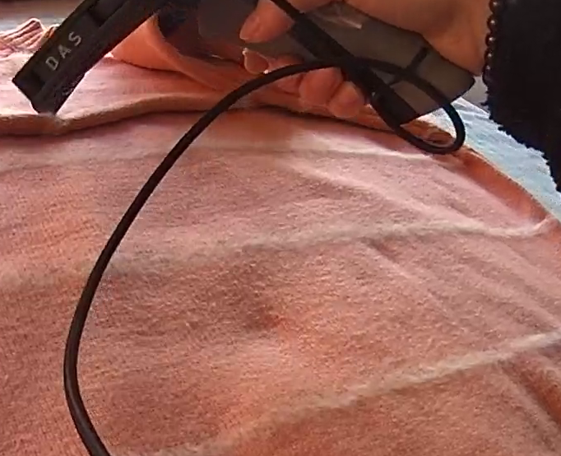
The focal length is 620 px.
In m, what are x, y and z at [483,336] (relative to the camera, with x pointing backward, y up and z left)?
(-0.280, -0.047, -0.098)

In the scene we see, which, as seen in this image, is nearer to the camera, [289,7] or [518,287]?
[289,7]

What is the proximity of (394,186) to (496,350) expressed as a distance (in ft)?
0.491

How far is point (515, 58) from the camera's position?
0.708 ft

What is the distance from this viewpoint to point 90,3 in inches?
9.71

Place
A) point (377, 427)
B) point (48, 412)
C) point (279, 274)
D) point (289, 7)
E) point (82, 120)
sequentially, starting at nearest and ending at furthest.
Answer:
point (48, 412), point (377, 427), point (289, 7), point (279, 274), point (82, 120)

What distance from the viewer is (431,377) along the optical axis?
0.239 metres

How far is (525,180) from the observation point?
1.913 feet

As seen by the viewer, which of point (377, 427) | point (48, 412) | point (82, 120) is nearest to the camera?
point (48, 412)

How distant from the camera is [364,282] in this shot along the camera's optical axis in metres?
0.282

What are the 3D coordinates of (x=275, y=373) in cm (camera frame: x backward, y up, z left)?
(-21.5, -5.2, 0.2)

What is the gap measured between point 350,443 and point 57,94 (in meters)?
0.201

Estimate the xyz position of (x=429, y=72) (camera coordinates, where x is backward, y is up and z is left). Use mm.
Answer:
(-249, 67, -63)

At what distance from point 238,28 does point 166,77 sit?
0.156 m

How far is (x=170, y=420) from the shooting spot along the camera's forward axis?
7.18 inches

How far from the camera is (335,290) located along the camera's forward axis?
0.888 ft

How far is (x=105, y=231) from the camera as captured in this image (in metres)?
0.254

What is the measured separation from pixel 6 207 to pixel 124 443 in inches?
5.32

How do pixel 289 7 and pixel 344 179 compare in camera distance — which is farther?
pixel 344 179

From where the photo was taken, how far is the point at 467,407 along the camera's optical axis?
0.231 meters

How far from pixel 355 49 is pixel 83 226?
13.7 centimetres

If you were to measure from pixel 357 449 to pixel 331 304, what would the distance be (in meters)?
0.080

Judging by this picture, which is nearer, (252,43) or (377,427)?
(377,427)
